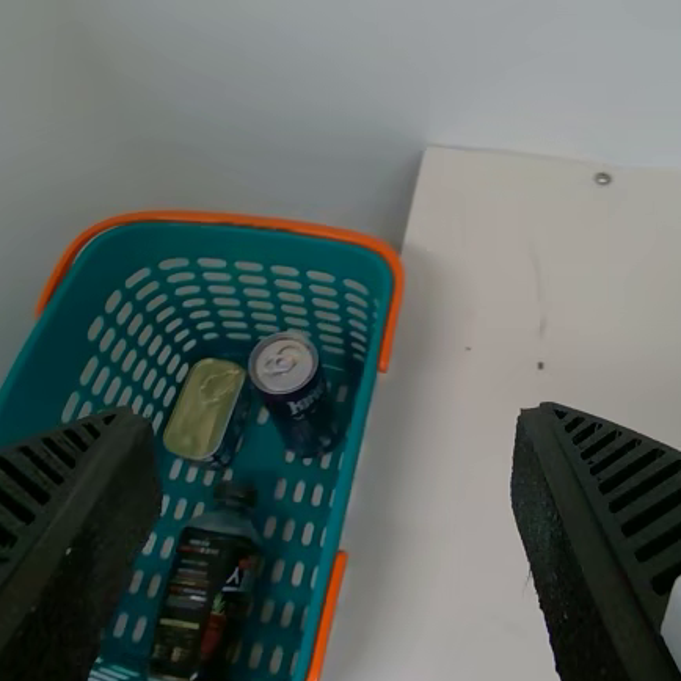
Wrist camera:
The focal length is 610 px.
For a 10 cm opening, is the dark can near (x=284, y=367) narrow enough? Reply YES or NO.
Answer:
YES
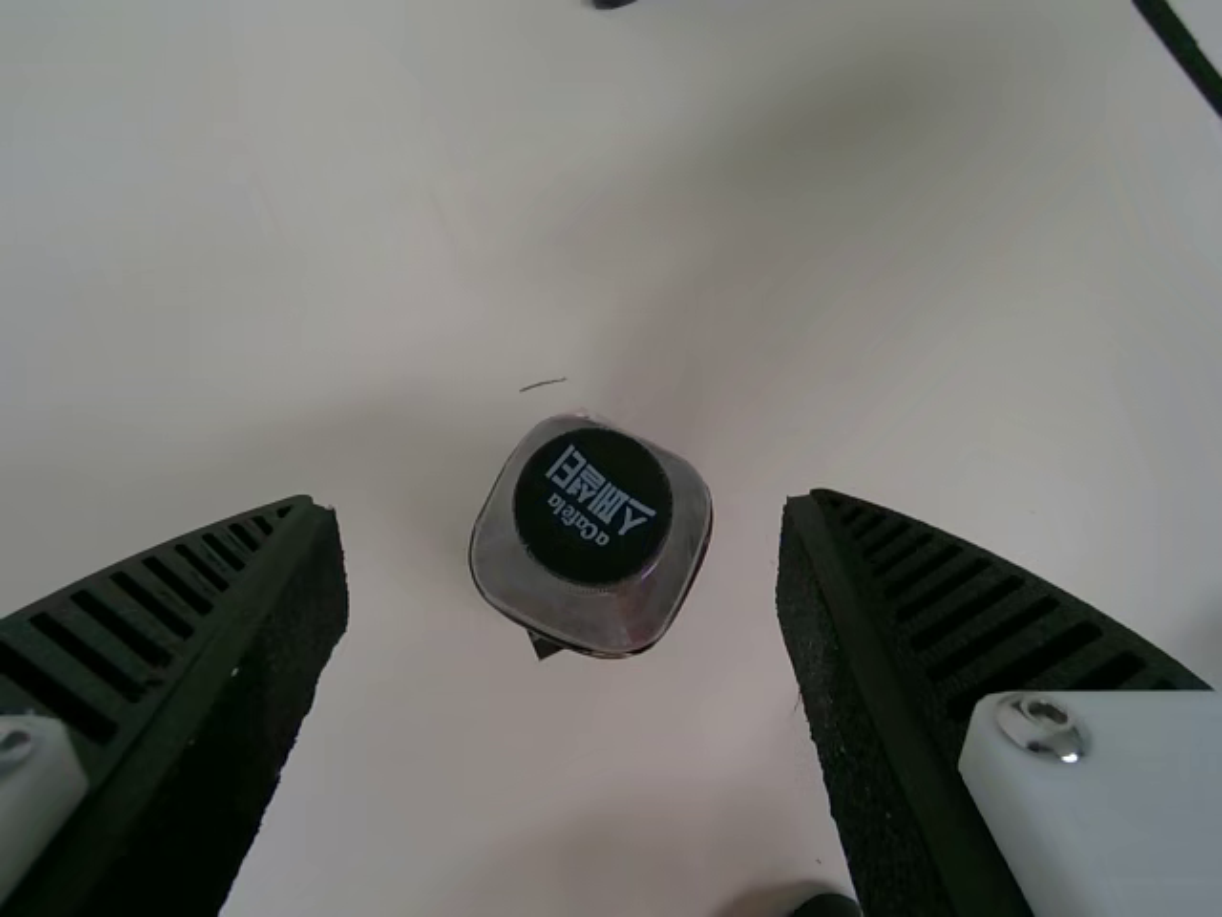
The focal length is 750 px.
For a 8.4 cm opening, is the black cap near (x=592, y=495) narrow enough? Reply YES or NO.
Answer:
YES
